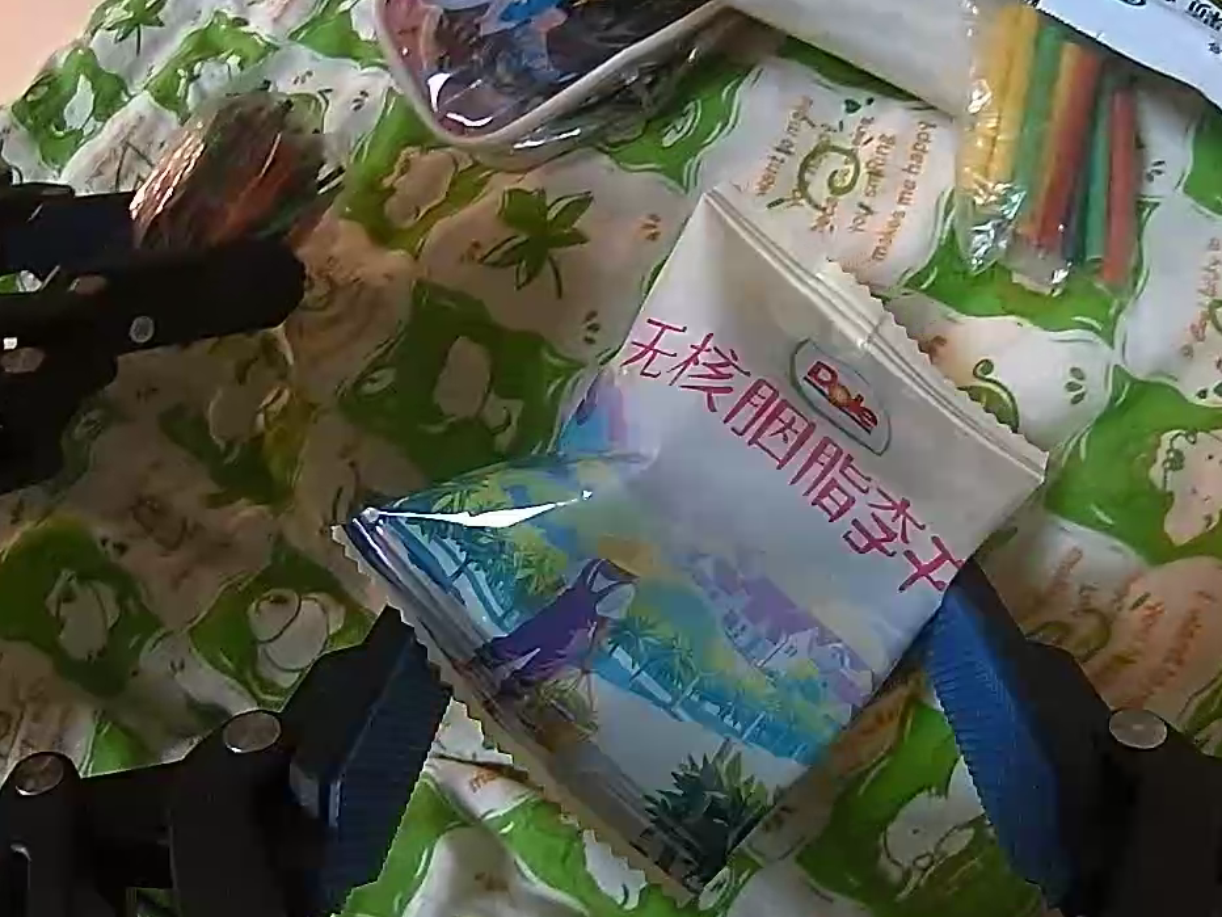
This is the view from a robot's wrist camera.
Prompt: Looking at the crinkly zip bag at column 664, row 608, how wide is it, in centimeters? Answer in JSON.
Response: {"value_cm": 5.7}

Prompt: Depth reading at the crinkly zip bag at column 664, row 608, in centimeters? Answer in JSON.
Response: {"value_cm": 10.0}

